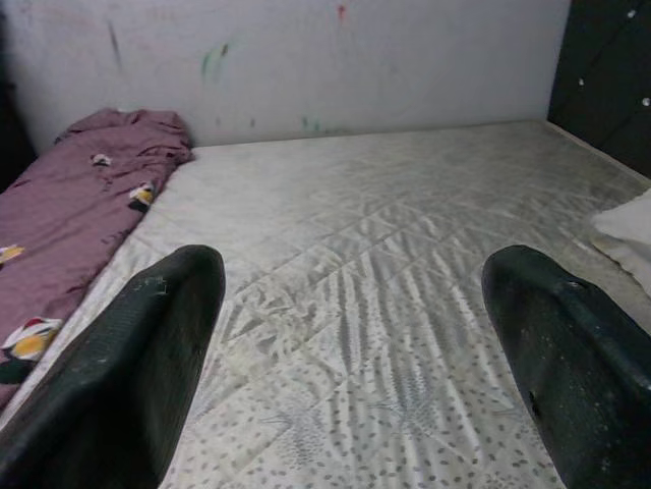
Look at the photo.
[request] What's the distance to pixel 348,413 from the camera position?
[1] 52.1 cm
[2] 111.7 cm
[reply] [1]
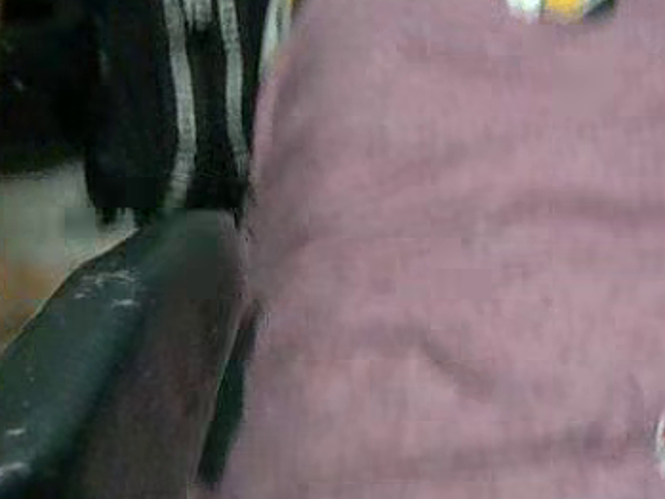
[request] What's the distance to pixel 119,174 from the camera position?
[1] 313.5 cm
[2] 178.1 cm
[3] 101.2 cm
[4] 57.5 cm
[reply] [3]
